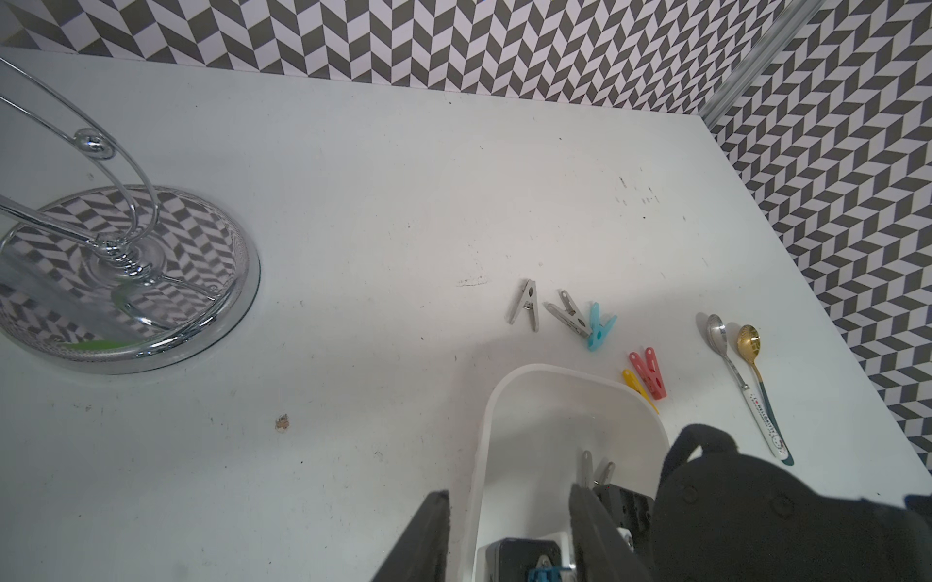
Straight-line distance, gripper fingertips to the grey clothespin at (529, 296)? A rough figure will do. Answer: 292 mm
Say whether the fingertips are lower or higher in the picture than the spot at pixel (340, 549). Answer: higher
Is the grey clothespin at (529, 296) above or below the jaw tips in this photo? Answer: above
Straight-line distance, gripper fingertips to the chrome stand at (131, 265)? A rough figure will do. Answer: 319 mm
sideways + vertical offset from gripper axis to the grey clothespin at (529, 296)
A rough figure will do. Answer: right by 43 mm, down by 67 mm
